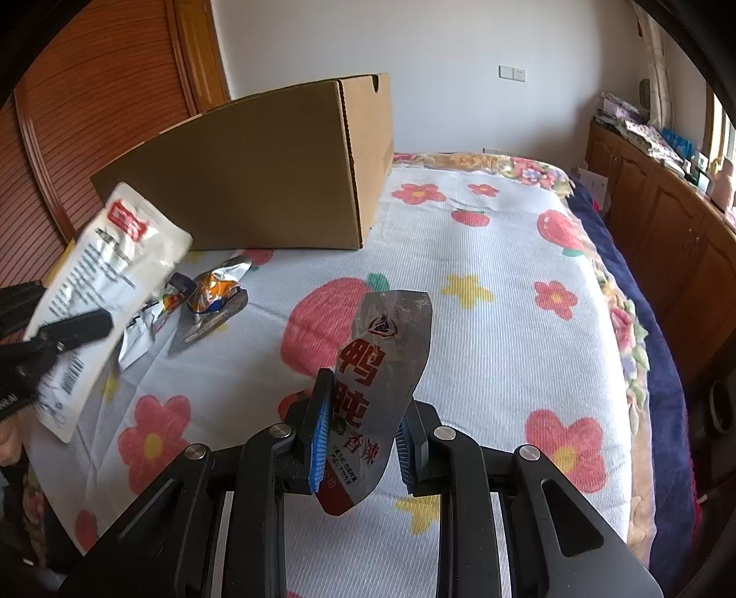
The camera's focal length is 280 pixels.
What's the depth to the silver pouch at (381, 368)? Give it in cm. Maybe 9.6 centimetres.
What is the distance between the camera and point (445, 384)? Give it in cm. Approximately 12.7 centimetres.
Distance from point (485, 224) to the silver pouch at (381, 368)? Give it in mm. Straight line: 180 millimetres.
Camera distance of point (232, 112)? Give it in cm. The depth is 13.2 centimetres.
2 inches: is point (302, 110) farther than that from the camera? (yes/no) Yes
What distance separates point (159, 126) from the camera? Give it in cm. Approximately 67.6 centimetres.
